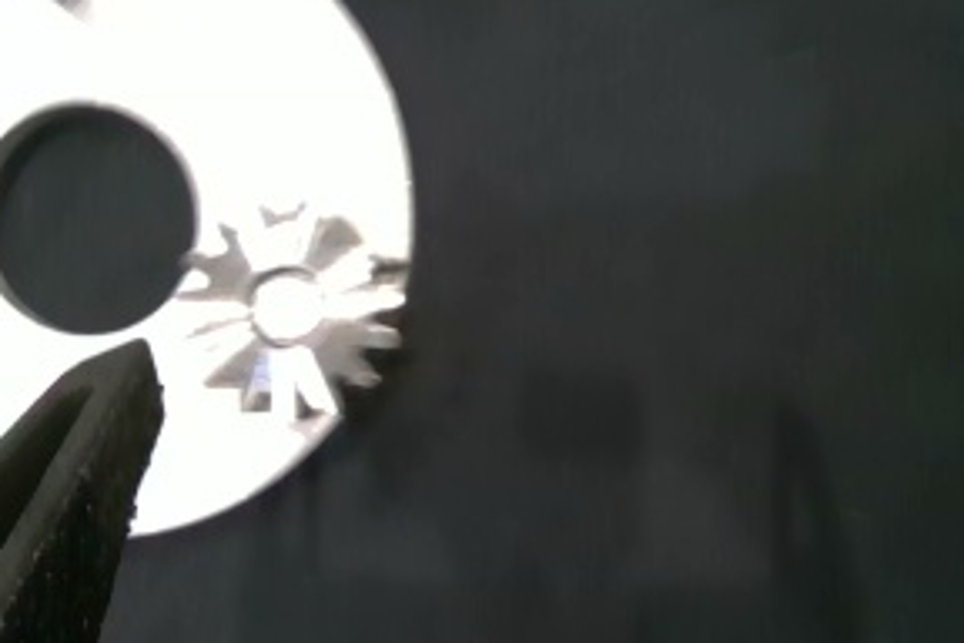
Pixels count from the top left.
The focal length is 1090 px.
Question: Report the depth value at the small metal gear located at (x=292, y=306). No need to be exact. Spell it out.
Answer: twenty-one centimetres

